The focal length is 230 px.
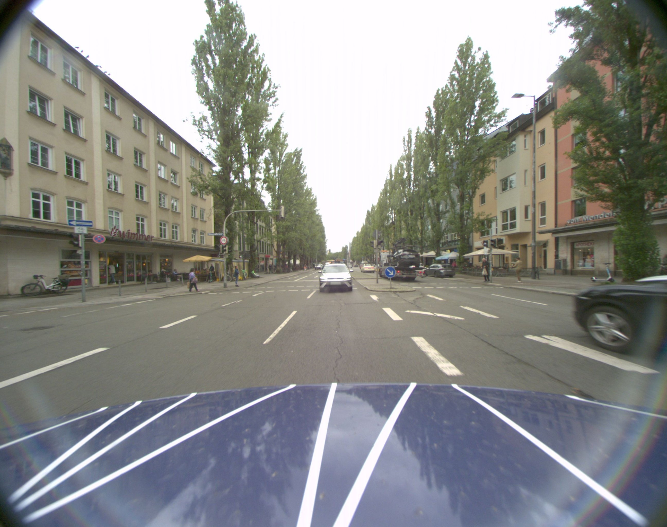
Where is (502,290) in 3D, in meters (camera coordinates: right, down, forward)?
(9.30, 1.36, 12.97)

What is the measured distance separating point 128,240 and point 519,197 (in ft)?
124

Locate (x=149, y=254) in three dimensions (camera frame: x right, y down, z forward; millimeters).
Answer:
(-17325, -1086, 21901)

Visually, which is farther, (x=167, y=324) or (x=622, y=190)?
(x=622, y=190)

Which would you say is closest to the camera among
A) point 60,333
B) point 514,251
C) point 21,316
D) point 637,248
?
point 60,333

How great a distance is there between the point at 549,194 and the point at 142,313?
32978mm

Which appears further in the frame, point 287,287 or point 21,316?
point 287,287

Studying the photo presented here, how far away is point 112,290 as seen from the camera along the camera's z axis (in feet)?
54.5

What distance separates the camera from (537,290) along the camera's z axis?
40.5 ft

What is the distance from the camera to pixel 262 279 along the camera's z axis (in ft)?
87.2

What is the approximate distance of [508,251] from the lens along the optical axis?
952 inches

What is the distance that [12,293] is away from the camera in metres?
12.5

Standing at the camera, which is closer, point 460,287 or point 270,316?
point 270,316

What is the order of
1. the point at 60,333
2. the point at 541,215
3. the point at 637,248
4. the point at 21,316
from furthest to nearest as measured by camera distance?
1. the point at 541,215
2. the point at 637,248
3. the point at 21,316
4. the point at 60,333

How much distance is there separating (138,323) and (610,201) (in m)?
21.9

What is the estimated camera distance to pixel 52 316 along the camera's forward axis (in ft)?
28.2

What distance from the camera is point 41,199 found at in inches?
547

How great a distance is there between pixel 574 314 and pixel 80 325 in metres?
14.9

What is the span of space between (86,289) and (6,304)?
198 inches

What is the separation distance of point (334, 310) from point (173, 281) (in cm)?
2210

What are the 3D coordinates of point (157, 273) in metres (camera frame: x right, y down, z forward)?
(-17.08, 0.72, 22.51)

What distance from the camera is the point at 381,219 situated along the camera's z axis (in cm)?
6884

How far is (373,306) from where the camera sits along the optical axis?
28.0 feet
